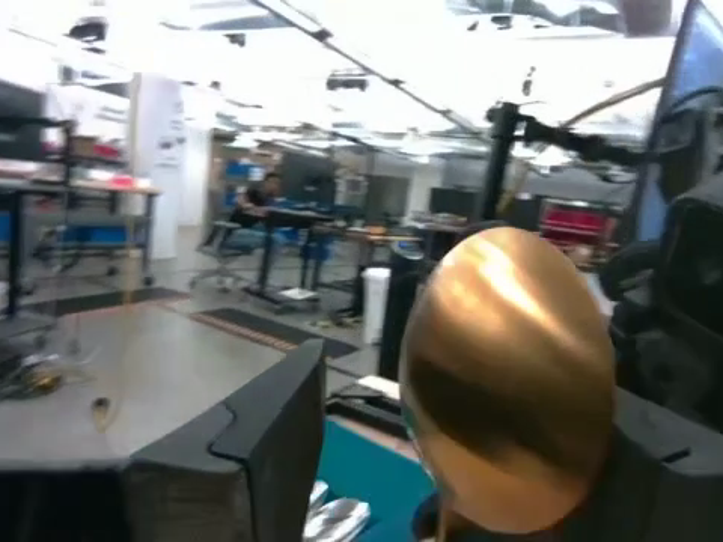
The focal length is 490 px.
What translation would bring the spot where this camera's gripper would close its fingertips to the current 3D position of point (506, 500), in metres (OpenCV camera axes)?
(0.010, 0.017, -0.032)

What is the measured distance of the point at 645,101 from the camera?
0.90 metres

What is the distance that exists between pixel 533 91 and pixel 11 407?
4796mm

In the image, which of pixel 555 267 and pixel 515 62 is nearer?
pixel 555 267

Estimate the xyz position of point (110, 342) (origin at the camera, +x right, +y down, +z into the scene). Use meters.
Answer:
(-1.669, 0.477, 3.272)

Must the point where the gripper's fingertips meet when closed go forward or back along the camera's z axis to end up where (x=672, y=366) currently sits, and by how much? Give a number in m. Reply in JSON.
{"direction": "forward", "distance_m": 0.041}

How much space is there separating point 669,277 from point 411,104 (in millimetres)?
5750

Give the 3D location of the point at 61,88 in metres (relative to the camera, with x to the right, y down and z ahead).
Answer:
(-3.126, -1.903, 5.130)

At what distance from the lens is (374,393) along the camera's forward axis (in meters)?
0.72

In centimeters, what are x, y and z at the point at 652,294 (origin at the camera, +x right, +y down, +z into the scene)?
(9.8, 0.8, 16.0)

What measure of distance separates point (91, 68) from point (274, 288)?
305.4 centimetres

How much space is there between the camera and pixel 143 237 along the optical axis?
4.87m

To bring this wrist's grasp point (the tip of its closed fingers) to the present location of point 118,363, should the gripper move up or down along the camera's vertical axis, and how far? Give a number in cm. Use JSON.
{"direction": "down", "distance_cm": 53.8}

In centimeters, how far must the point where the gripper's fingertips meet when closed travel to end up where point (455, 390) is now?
3.1

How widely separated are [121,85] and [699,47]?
5678mm

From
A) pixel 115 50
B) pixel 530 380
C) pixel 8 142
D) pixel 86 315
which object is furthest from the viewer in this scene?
pixel 115 50

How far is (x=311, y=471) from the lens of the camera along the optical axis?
88 mm

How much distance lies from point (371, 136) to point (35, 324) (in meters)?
3.86

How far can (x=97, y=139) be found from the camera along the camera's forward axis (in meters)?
5.26

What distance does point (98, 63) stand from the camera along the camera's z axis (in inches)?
204.32

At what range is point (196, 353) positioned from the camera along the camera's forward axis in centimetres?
331.1

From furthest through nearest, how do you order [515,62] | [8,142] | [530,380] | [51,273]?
[515,62] → [51,273] → [8,142] → [530,380]

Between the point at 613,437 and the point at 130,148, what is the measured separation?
588.3 cm

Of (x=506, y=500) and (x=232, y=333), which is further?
(x=232, y=333)

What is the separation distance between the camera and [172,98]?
535.1 cm

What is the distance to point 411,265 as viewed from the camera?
191.4 centimetres

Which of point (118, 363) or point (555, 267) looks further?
point (118, 363)
